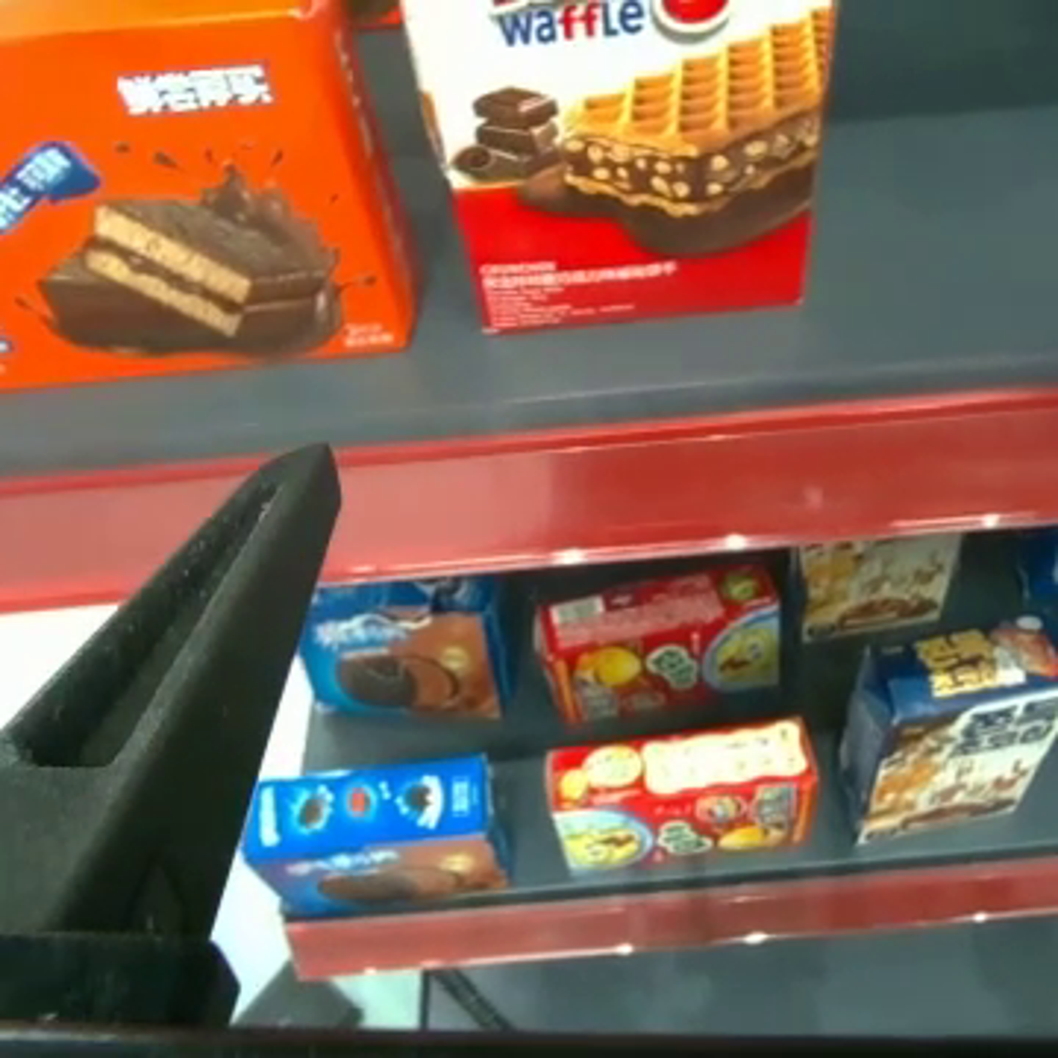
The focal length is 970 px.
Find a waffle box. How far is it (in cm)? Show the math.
Position in the image: (624, 113)
Endpoints: (445, 166), (815, 166)
Size in the image = 815 - 445 = 370 px
True size ~ 9.1 cm
Distance from the camera = focal length * true size / size in the image = 970 * 9.1 / 370 = 23.9 cm
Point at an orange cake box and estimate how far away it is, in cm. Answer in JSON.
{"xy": [57, 195], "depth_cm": 22.0}
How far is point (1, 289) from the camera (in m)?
0.238
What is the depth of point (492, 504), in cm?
26.1
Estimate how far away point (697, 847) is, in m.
0.549
